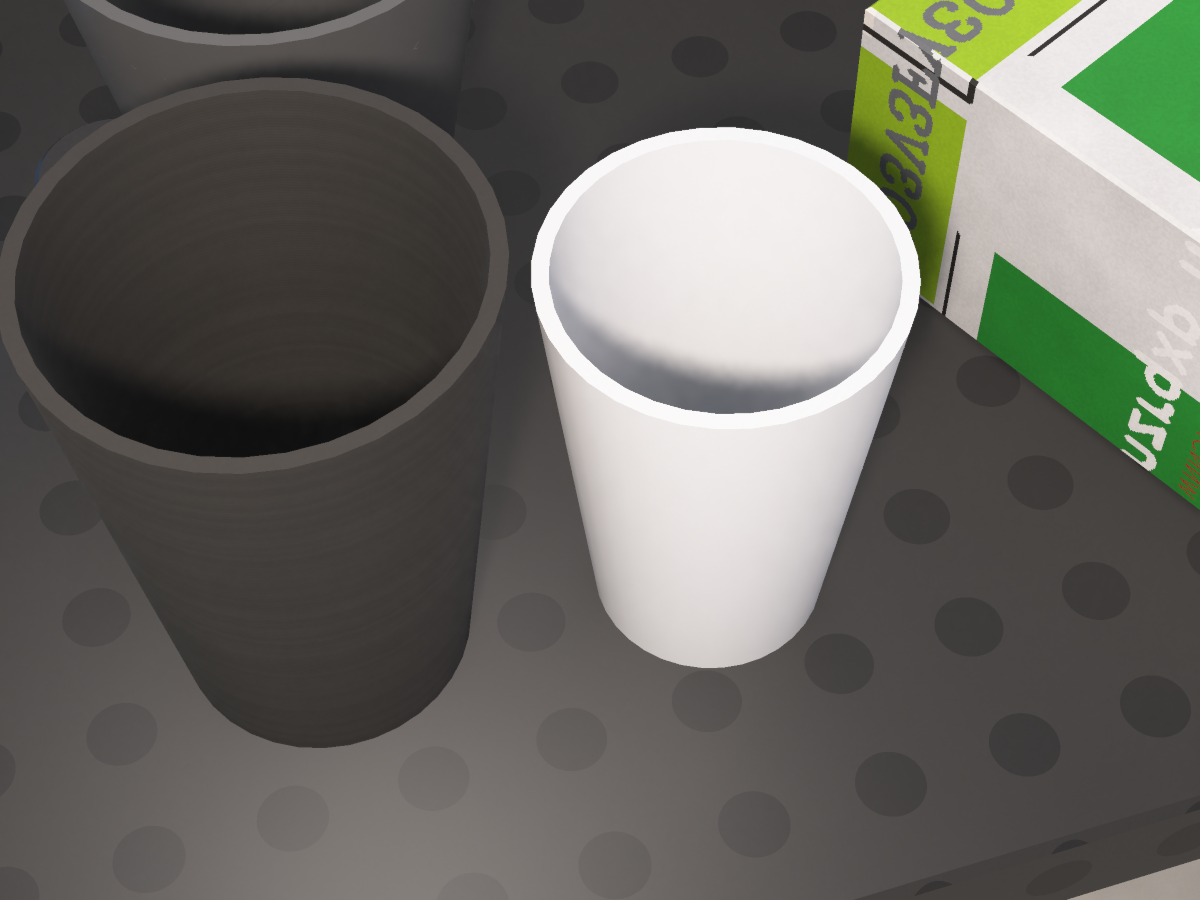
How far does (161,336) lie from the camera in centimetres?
41.5

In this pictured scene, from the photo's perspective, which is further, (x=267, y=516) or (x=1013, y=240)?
(x=1013, y=240)

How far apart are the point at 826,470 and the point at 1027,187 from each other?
9.3 cm

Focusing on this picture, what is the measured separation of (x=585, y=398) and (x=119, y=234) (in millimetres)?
87

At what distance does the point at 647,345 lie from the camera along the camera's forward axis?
43.7 centimetres

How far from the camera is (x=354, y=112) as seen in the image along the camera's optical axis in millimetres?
387

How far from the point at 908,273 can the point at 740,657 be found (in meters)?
0.10

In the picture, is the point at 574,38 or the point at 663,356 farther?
the point at 574,38

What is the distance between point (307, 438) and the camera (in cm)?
45.3

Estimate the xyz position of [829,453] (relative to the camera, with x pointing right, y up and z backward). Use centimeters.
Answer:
(3.9, -0.1, -38.4)

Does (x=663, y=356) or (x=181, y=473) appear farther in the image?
(x=663, y=356)

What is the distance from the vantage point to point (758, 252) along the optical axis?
42.1cm

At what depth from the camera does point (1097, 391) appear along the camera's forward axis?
0.47 meters

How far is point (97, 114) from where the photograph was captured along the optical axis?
53.7cm

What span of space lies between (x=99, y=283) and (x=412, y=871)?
0.12 metres

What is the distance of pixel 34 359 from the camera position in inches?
14.21

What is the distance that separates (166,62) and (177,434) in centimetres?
7.2

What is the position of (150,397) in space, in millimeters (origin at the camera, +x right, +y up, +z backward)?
(-83, 10, -420)

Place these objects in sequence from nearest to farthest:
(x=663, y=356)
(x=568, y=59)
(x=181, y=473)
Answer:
(x=181, y=473) < (x=663, y=356) < (x=568, y=59)

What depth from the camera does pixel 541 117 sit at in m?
0.54

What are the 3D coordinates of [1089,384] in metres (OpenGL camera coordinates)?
(0.102, 0.014, -0.473)

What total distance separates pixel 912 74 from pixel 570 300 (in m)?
0.10

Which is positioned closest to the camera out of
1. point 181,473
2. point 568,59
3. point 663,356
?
point 181,473
